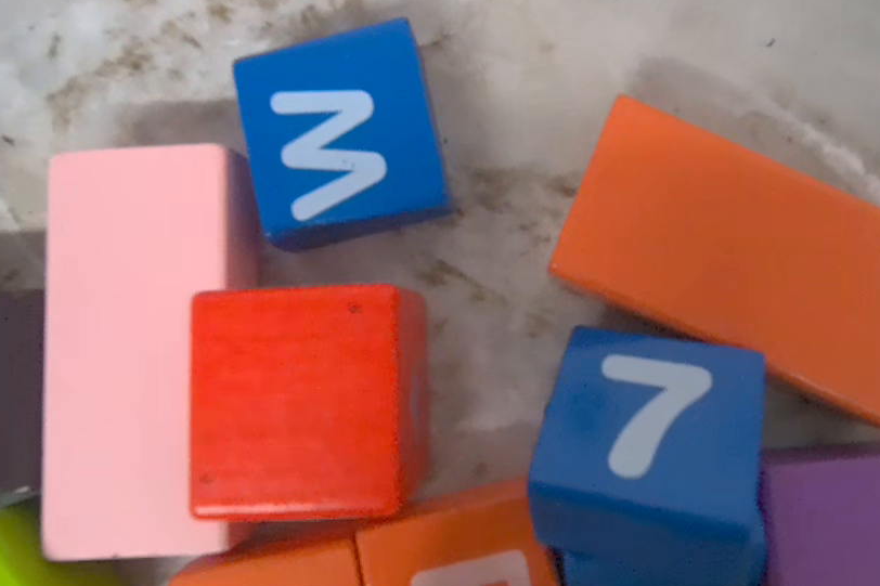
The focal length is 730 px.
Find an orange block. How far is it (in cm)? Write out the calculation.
Pixel: (706, 238)
Edges: (727, 344), (802, 173)
Apparent size = √((802 − 727)² + (344 − 173)²) = 187 px
Physical size ≈ 2.7 cm
Depth = focal length × physical size ÷ apparent size = 730 × 2.7 ÷ 187 = 10.5 cm
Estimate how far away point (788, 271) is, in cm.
11.2
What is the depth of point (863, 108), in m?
0.130
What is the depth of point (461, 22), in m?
0.133
